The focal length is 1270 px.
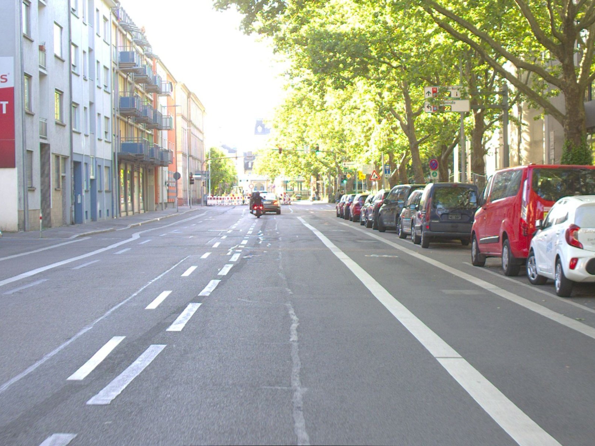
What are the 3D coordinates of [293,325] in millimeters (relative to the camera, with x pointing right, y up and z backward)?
(-43, -1091, -13587)

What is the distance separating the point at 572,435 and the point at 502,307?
8.01 metres

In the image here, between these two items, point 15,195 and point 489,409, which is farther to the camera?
point 15,195

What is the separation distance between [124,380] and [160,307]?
18.3 feet

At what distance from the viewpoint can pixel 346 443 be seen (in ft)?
24.8

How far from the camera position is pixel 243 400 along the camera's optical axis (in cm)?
908

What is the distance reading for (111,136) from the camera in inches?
2682

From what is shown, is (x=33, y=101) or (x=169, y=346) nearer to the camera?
(x=169, y=346)

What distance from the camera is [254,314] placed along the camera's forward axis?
1469 cm

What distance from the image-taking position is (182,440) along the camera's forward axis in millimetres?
7629

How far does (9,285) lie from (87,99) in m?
43.2

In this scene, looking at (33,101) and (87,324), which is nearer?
(87,324)

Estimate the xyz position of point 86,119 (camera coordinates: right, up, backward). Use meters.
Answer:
(-9.88, 4.83, -59.63)

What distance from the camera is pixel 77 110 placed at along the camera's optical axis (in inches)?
2248

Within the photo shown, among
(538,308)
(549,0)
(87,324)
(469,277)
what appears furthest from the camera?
(549,0)

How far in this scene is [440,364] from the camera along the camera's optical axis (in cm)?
1077

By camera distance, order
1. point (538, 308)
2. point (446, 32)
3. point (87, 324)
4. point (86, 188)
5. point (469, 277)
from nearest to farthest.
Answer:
point (87, 324), point (538, 308), point (469, 277), point (446, 32), point (86, 188)

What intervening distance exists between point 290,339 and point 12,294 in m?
6.79

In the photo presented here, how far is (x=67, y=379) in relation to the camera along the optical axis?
1002 centimetres

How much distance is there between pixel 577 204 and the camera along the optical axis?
18.6 meters

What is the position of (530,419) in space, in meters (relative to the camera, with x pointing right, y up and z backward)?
(1.51, -1.27, -8.31)

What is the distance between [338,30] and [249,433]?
46.2 m

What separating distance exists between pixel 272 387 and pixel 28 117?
3831 centimetres
